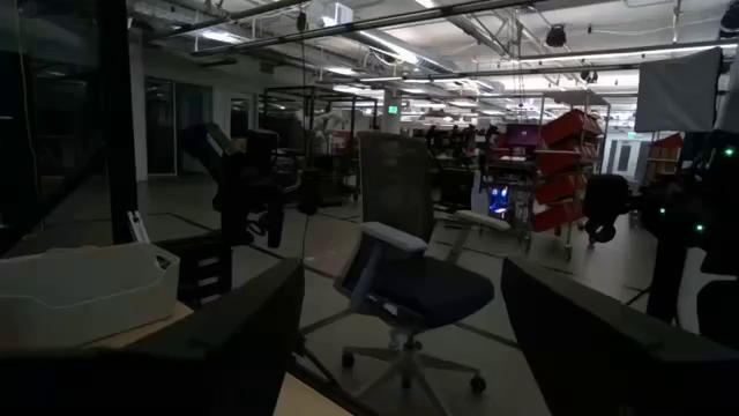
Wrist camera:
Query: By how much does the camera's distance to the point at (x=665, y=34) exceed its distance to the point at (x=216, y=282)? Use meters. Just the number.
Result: 3.13
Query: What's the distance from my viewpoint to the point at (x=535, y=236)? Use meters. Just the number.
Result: 3.79
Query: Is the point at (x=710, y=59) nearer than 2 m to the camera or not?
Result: Yes.
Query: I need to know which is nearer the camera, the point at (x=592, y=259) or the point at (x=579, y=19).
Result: point at (x=592, y=259)
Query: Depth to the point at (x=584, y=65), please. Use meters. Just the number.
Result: 4.38
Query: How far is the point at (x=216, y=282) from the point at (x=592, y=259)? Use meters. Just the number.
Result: 3.16
